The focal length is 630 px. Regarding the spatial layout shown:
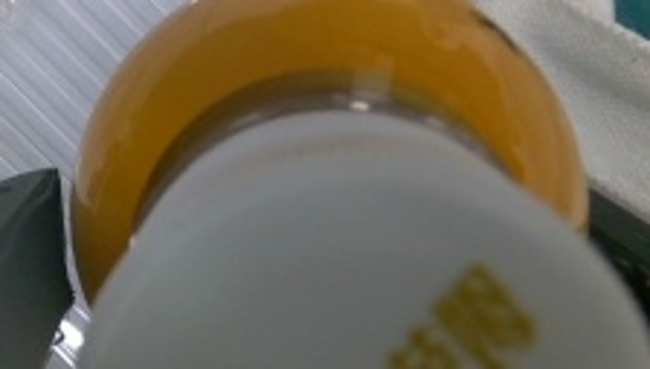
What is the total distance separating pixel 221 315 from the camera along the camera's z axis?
0.176ft

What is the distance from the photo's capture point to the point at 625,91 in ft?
0.353

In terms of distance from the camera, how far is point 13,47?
0.190m

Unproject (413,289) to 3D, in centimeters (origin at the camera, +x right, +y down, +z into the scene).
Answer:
(0.7, 0.9, 5.6)

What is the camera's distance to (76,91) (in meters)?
0.194

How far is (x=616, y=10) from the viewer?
0.427ft

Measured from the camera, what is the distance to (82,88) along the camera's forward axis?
0.193m

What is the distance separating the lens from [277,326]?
54 mm

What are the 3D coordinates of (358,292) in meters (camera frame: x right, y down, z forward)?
(0.003, 0.009, 0.055)

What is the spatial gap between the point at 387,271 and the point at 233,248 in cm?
1.3

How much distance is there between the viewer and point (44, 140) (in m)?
0.196

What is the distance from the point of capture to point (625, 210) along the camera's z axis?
0.359ft

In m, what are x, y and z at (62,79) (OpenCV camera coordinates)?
(-0.084, -0.034, 0.193)
